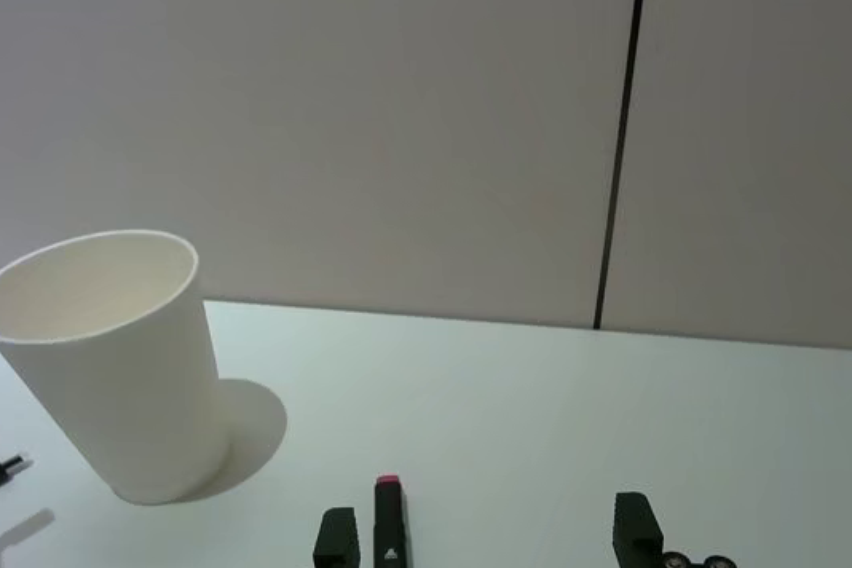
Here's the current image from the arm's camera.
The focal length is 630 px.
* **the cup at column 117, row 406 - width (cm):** 8.5
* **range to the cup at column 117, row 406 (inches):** 10.7
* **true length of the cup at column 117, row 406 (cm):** 13.0
